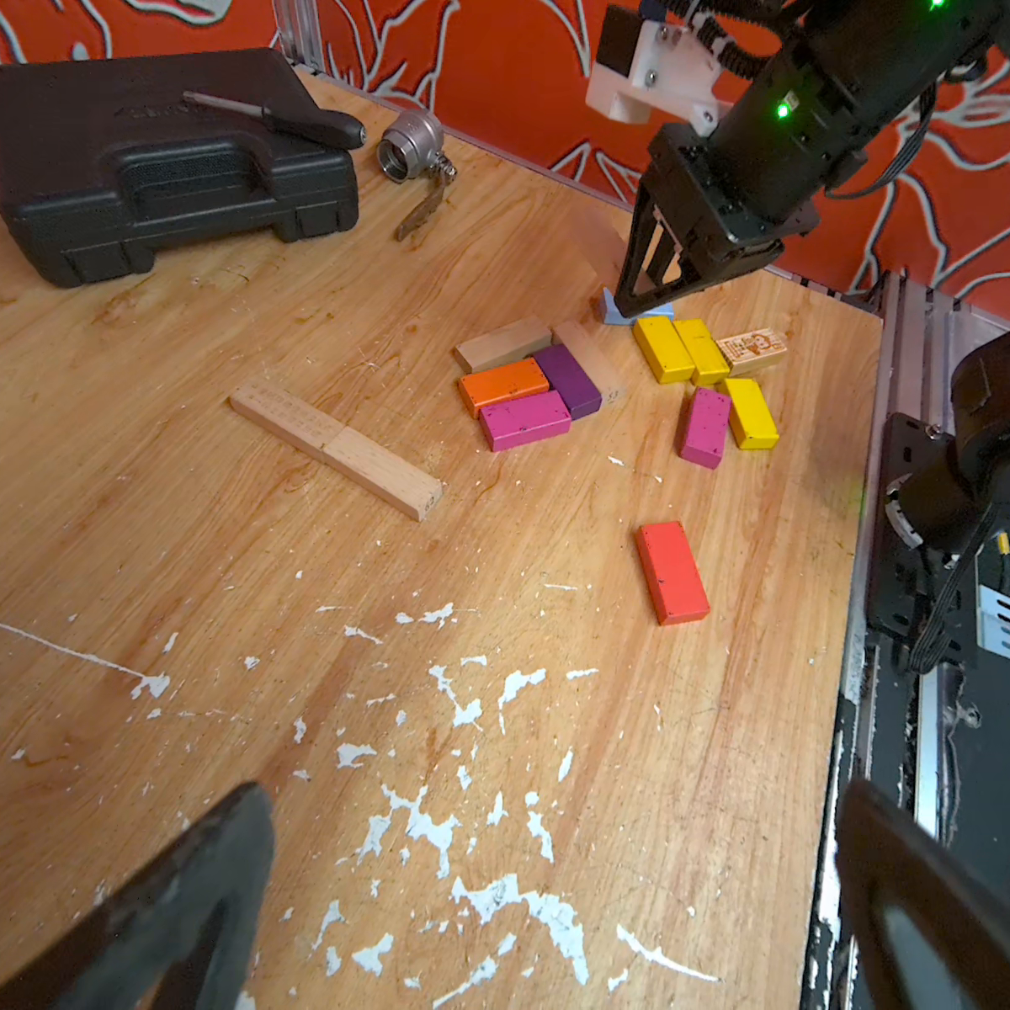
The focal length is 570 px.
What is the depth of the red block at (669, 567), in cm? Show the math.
True size ≈ 6.1 cm
Opposite edges: (656, 524), (686, 621)
Size in the image = √((686 - 656)² + (621 - 524)²) = 102 px
Depth = focal length · true size / size in the image = 570 · 6.1 / 102 = 34.1 cm
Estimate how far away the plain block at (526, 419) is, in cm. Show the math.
True size ≈ 6.2 cm
Opposite edges: (485, 431), (566, 408)
Size in the image = √((566 - 485)² + (431 - 408)²) = 84 px
Depth = focal length · true size / size in the image = 570 · 6.2 / 84 = 42.1 cm
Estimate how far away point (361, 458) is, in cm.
36.8
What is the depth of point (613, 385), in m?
0.438
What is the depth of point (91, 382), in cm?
37.9
